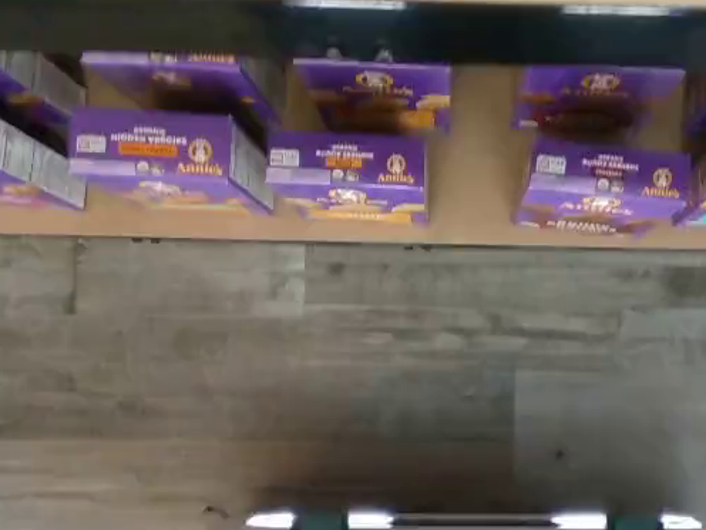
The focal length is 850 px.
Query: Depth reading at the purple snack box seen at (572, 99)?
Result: 846 millimetres.
